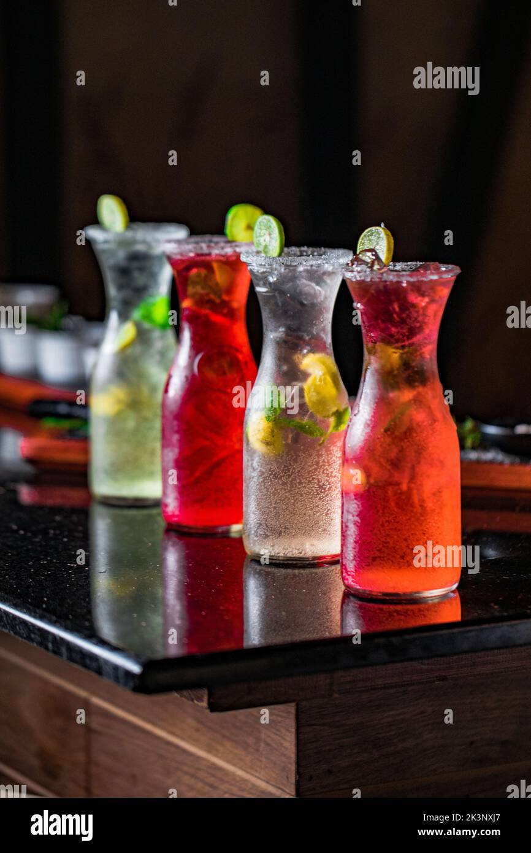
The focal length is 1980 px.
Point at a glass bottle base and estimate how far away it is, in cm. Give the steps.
Position in the image: (401, 594)
Edge pixels: (347, 591), (456, 588)
Size in the image = sqrt((456 - 347)**2 + (591 - 588)**2) = 109 px
Physical size ~ 7.7 cm
Distance from the camera = focal length * physical size / size in the image = 1980 * 7.7 / 109 = 139.9 cm
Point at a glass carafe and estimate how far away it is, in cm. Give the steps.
Position in the image: (401, 441)
Edge pixels: (401, 264), (401, 597)
Size in the image = 597 - 264 = 333 px
Physical size ~ 23.5 cm
Distance from the camera = focal length * physical size / size in the image = 1980 * 23.5 / 333 = 139.7 cm
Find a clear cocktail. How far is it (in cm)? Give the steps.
Position in the image: (296, 411)
Edge pixels: (290, 559), (298, 250)
Size in the image = sqrt((298 - 290)**2 + (559 - 250)**2) = 309 px
Physical size ~ 23.4 cm
Distance from the camera = focal length * physical size / size in the image = 1980 * 23.4 / 309 = 149.9 cm
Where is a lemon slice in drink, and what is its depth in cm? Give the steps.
Position in the image: (321, 385)
Edge pixels: (316, 352), (327, 417)
Size in the image = sqrt((327 - 316)**2 + (417 - 352)**2) = 66 px
Physical size ~ 5.0 cm
Distance from the camera = focal length * physical size / size in the image = 1980 * 5.0 / 66 = 150.0 cm
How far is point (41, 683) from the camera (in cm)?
188.2
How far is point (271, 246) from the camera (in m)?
1.50
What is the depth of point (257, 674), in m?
1.30
